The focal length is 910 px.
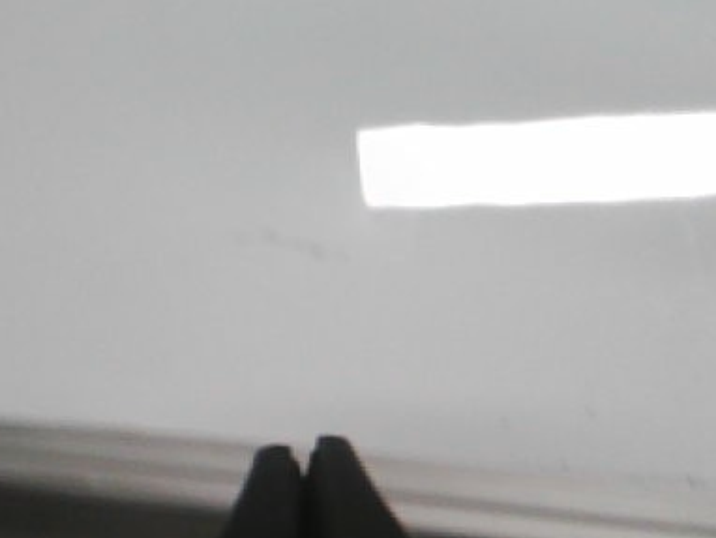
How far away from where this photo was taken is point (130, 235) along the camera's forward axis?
11.48 inches

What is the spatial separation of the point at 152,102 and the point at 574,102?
0.137 m

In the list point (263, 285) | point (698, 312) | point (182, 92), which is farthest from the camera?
point (182, 92)

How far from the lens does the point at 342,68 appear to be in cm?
30.0

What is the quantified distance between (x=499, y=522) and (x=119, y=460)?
109 mm

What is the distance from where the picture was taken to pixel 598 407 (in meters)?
0.253

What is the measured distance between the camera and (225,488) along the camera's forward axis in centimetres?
25.7

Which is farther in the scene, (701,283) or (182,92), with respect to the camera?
(182,92)

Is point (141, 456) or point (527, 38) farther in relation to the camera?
point (527, 38)

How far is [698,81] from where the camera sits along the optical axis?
280mm

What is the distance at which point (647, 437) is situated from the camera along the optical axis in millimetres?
249

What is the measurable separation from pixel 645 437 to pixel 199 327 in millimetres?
130

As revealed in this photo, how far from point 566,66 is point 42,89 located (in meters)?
0.177

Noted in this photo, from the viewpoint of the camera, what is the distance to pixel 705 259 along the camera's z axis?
0.859 feet

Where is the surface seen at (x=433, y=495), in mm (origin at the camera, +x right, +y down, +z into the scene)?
(20, 61, 250)

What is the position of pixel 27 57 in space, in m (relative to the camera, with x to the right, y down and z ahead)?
(-0.117, -0.075, 0.321)

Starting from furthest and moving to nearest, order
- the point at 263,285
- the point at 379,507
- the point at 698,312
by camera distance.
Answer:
the point at 263,285
the point at 698,312
the point at 379,507

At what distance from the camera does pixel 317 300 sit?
275 millimetres

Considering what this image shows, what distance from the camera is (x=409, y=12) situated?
30.3 cm

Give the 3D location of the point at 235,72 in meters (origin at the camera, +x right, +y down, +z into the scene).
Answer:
(-0.041, -0.066, 0.306)

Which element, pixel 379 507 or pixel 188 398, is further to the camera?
pixel 188 398

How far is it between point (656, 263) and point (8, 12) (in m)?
0.239

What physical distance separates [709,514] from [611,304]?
5.9 cm
